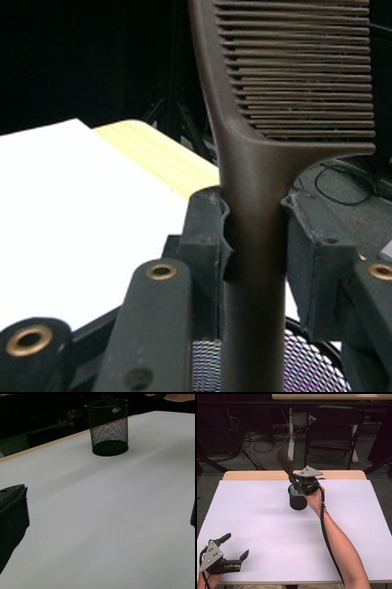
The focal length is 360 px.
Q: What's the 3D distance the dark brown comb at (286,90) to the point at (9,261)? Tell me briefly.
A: Roughly 26.8 centimeters.
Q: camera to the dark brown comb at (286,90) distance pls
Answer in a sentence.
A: The camera is 9.2 centimeters from the dark brown comb at (286,90).
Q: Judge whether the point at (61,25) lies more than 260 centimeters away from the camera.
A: no
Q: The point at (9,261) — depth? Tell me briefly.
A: Roughly 28.5 centimeters.
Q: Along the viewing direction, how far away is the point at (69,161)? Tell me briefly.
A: Maybe 40.8 centimeters.
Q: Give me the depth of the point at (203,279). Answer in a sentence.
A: It's roughly 7.3 centimeters from the lens.
